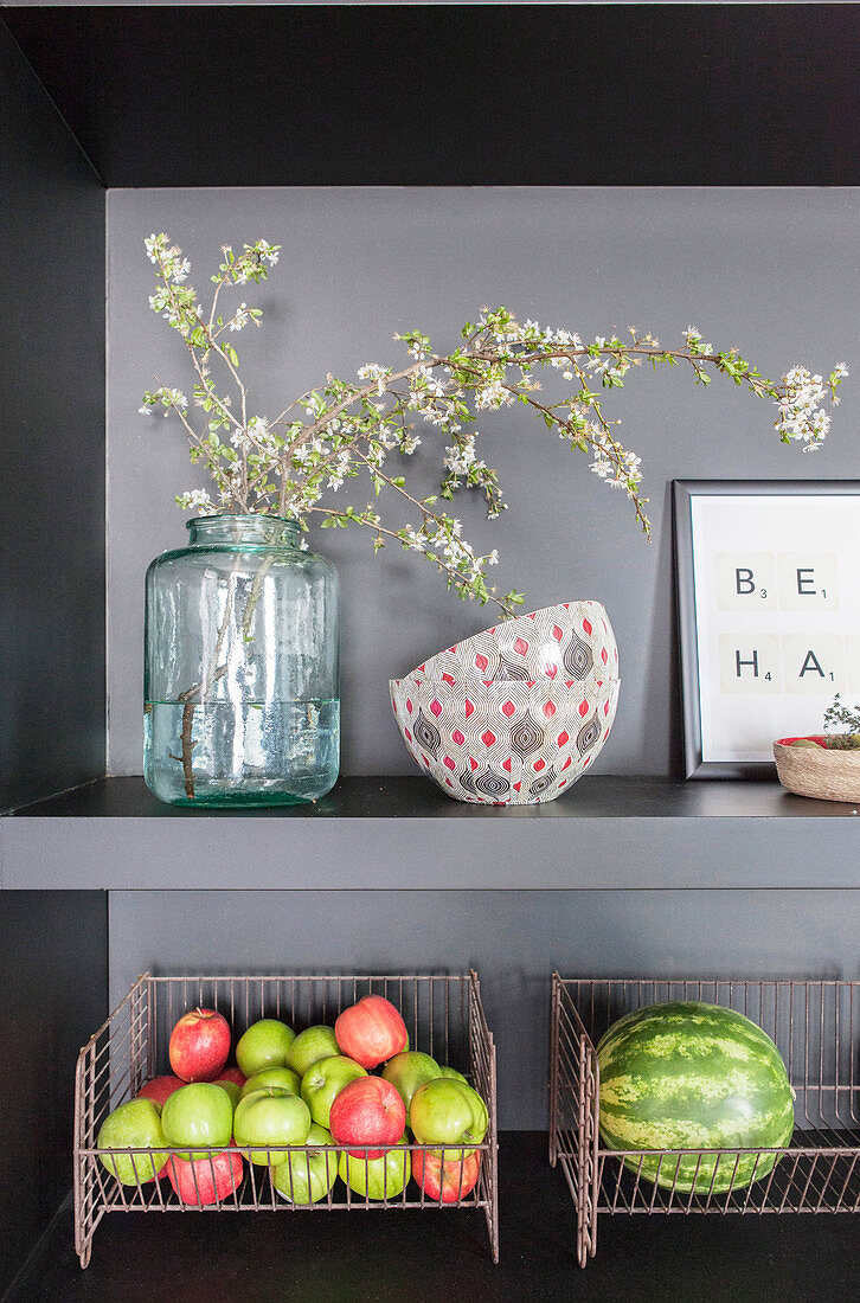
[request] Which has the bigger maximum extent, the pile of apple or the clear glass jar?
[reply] pile of apple
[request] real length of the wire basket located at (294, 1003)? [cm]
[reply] 52.4
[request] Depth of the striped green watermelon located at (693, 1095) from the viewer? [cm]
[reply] 116.5
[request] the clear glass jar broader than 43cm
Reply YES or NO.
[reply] NO.
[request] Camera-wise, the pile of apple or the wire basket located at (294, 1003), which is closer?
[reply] pile of apple
